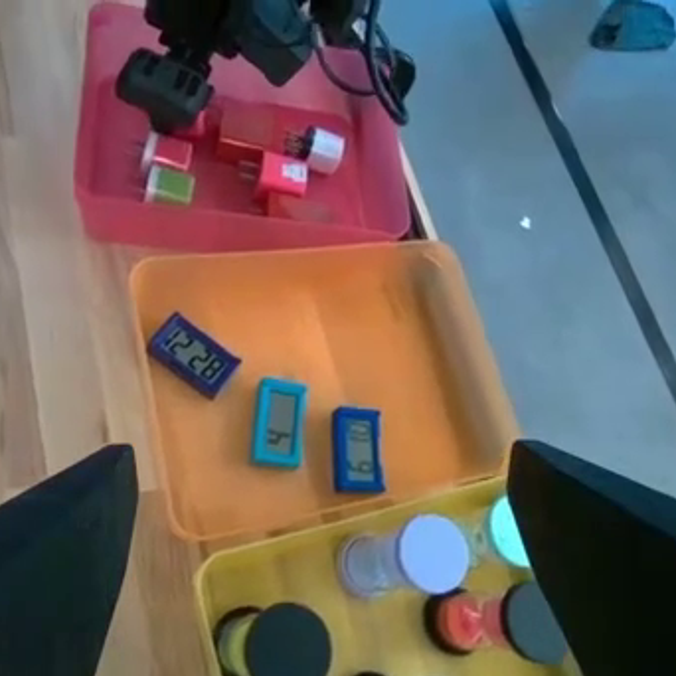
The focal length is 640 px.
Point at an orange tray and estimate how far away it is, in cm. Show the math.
Pixel: (348, 319)
Edges: (151, 403), (490, 353)
Apparent span = √((490 - 151)² + (403 - 353)²) = 343 px
Real span ≈ 26.0 cm
Depth = focal length · real span / apparent span = 640 · 26.0 / 343 = 48.5 cm
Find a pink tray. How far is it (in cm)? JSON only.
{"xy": [220, 224], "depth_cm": 47.2}
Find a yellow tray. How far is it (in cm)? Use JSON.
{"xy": [259, 574], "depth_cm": 43.2}
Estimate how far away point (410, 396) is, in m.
0.516
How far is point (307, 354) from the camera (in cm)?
50.5
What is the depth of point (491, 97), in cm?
204.6
